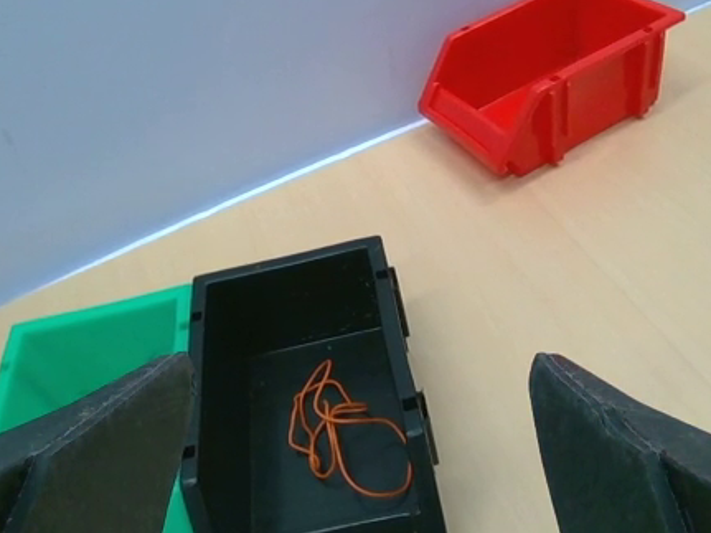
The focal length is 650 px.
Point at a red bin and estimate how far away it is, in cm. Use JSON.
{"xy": [548, 108], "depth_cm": 46.9}
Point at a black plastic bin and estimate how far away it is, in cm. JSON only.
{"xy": [254, 499], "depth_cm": 37.6}
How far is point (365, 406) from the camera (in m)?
0.401
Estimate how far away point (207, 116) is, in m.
0.519
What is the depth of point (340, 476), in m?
0.375
